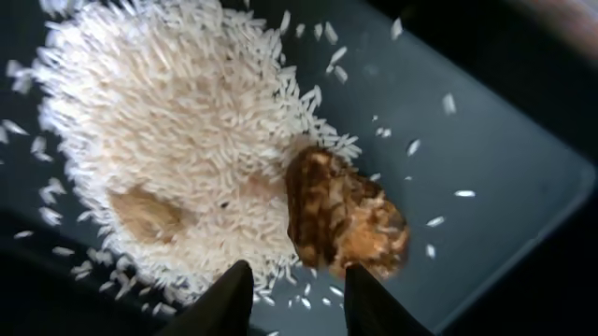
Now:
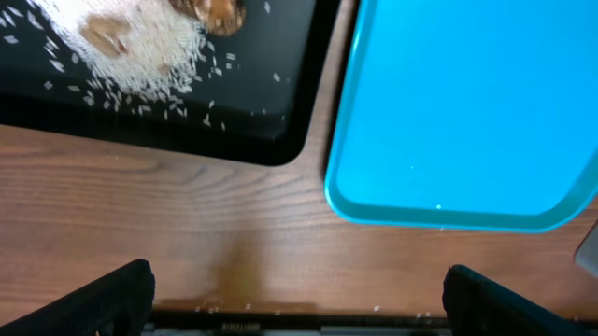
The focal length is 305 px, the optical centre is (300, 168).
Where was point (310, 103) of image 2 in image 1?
out of view
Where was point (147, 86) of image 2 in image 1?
[182, 285]
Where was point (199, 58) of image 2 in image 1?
[285, 278]
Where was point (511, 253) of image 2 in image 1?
out of view
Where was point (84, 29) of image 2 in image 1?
[118, 193]
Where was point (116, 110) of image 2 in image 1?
[116, 298]
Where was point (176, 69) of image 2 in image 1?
hidden
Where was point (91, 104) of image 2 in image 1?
[79, 278]
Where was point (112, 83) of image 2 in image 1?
[129, 264]
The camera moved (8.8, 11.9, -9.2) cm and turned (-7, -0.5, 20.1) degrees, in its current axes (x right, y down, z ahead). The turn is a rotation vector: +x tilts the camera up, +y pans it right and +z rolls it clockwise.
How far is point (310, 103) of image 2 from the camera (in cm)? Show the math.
Same point in image 1: out of view, so can't triangulate
Depth by eye ≈ 24.3 cm
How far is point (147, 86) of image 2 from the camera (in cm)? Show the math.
Same point in image 1: (182, 285)
Lens distortion: small
Corrected for the turn = (182, 285) rotated by (7, 0.5, -20.1) degrees = (229, 275)
Shift in y = 275 - 86 = 189 px
Pixels from centre = 275 - 168 = 107 px
Depth = (focal length * move down - pixels from centre * move ahead) / shift = (305 * 11.9 - 107 * (-9.2)) / 189 = (3629.5 - (-984.4)) / 189 = 4613.9 / 189 = 24.4 cm
